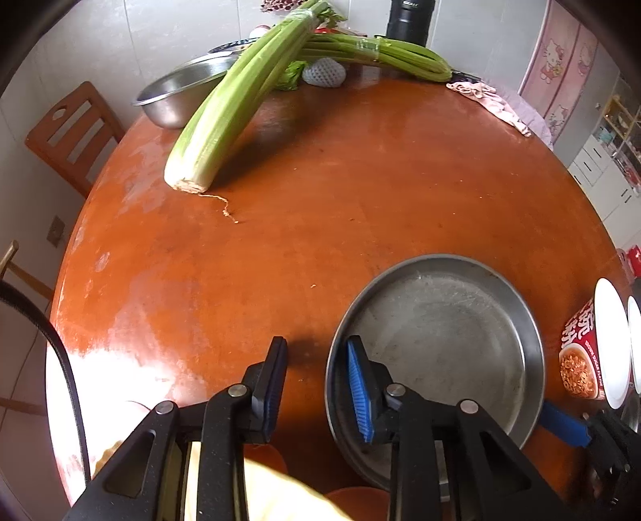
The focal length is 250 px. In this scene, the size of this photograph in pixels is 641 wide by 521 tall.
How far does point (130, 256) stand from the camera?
0.16 metres

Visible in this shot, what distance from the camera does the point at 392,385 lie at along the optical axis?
3.14 inches

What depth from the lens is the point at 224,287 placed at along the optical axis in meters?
0.15

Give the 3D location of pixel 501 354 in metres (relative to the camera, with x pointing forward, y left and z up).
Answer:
(0.122, -0.119, -0.048)

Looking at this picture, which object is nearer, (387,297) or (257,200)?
(387,297)

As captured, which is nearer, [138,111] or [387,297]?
[387,297]

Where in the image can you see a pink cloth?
(489,100)

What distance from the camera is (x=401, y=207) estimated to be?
7.00 inches

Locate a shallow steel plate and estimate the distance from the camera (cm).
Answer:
[441,345], 12.7 cm

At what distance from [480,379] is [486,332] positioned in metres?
0.03

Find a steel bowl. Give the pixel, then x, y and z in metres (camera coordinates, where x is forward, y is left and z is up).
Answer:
(180, 96), at (0.182, 0.151, 0.202)

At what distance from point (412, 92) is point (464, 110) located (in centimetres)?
9.9

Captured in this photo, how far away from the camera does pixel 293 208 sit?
0.17 metres

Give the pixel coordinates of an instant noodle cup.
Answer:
[577,353]

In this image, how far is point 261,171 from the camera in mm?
193

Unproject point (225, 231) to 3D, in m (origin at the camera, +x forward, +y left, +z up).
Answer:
(0.165, 0.066, 0.035)

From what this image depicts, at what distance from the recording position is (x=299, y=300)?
144 millimetres

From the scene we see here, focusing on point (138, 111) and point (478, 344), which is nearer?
point (478, 344)

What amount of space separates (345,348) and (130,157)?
0.34m

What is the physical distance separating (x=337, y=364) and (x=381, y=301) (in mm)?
43

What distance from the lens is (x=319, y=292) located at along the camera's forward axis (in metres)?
0.15

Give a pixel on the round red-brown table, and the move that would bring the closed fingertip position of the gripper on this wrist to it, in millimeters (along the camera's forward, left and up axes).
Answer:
[321, 200], offset (47, -3, 94)

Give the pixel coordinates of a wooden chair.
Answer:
[68,136]
